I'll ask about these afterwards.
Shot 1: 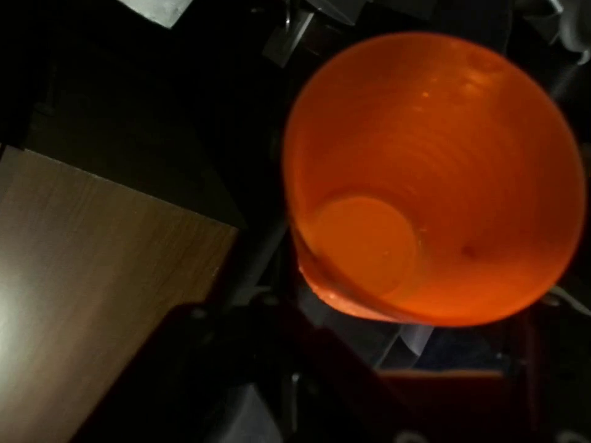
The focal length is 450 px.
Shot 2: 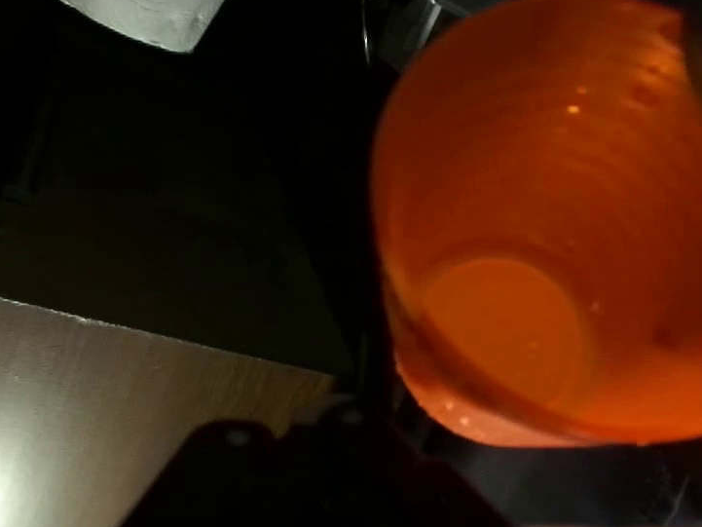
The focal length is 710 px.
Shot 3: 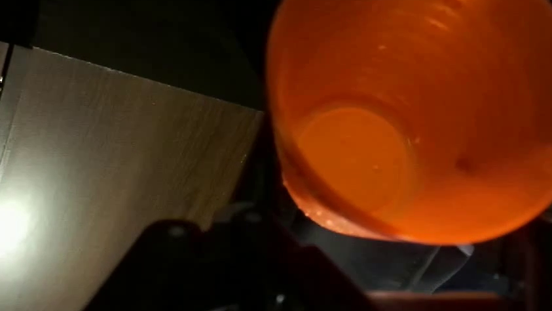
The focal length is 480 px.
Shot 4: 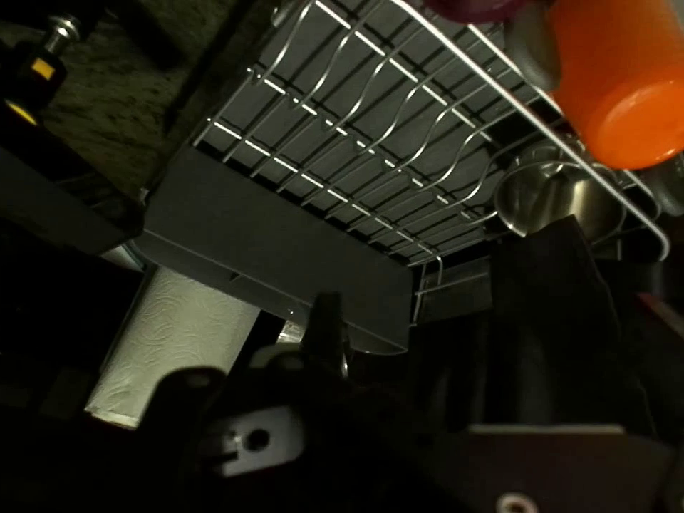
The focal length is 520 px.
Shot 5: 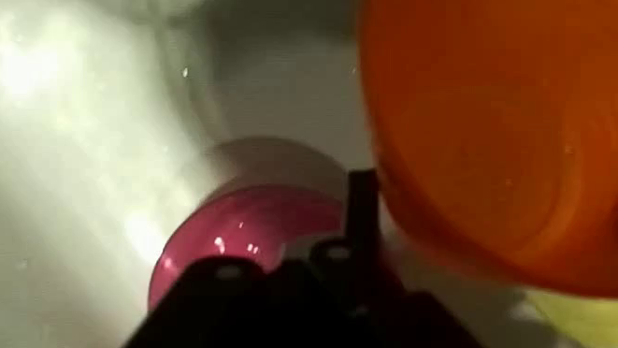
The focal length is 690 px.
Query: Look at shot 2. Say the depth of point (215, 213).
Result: Roughly 92.6 centimeters from the viewpoint.
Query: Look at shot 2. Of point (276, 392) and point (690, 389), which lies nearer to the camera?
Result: The nearer one is point (690, 389).
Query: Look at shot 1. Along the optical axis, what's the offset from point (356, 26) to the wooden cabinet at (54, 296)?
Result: About 13.3 centimeters further away.
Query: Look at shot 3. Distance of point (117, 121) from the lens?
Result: Looks like 66.8 centimeters.
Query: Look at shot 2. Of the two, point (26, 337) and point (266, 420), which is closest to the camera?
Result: Closer: point (26, 337)
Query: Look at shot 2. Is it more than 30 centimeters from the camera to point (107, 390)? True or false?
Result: true
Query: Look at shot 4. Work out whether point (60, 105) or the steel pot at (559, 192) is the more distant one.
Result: Point (60, 105) is farther.
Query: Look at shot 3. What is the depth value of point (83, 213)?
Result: About 75.0 centimeters from the camera.
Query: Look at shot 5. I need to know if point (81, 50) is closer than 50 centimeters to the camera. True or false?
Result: true
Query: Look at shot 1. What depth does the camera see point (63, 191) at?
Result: Roughly 61.9 centimeters.
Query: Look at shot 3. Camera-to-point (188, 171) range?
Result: Its depth is about 76.1 centimeters.
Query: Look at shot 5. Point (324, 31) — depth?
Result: The camera is 33.3 centimeters from point (324, 31).
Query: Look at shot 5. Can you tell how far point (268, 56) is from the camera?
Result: 34.0 centimeters or so.
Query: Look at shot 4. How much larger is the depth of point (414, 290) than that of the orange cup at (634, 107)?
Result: Just about 39.0 centimeters.
